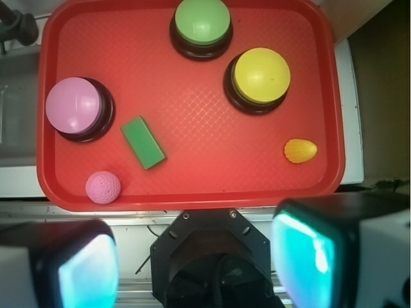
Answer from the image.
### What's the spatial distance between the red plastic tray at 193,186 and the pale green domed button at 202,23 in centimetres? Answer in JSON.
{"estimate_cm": 20.3}

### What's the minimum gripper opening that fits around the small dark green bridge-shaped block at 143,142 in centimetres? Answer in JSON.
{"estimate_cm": 2.9}

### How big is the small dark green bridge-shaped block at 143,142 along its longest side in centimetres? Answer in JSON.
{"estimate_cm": 5.9}

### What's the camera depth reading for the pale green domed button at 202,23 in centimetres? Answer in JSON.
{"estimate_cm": 24.9}

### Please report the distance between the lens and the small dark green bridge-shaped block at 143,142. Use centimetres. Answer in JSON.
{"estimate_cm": 24.7}

